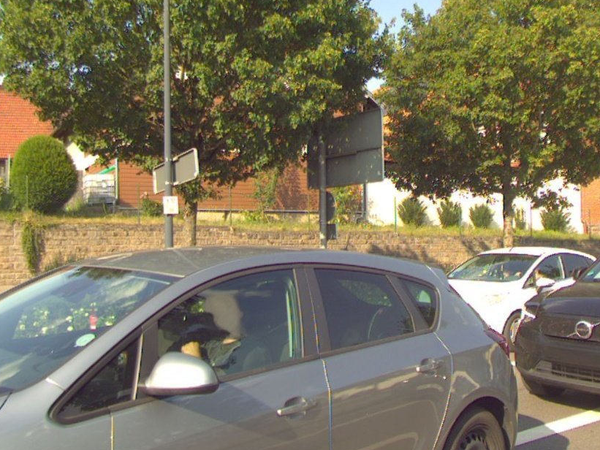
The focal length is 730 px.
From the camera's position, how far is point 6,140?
37786 millimetres

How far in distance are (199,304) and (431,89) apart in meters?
16.5

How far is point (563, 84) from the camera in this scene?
17787 mm

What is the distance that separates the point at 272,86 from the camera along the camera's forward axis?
1178 cm

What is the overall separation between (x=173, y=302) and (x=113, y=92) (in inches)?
414

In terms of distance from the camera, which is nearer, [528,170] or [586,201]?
[528,170]

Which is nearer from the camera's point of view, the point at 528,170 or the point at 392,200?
the point at 528,170

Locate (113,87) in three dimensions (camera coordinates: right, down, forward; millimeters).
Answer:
(-3239, -2301, 12486)

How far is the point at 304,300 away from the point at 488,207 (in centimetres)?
2996

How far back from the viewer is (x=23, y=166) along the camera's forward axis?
21918 mm

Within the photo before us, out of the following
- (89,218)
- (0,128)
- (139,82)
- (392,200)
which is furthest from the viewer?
(0,128)

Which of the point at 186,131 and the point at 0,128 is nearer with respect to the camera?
the point at 186,131

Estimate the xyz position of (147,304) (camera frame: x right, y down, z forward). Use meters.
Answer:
(-0.58, 0.29, 2.71)

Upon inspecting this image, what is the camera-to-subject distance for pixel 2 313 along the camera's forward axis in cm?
360

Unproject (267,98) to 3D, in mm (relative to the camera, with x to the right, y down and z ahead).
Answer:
(-548, -2020, 12055)

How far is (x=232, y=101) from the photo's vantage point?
13370mm

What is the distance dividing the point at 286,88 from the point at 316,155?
10.1 feet

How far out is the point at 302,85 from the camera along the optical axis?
1178 cm

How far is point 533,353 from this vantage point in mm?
6759

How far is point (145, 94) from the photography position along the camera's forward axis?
1294 centimetres

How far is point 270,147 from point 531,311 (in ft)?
23.4

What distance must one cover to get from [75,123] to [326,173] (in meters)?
5.19

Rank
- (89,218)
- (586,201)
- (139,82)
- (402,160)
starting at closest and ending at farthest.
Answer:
(139,82) < (402,160) < (89,218) < (586,201)
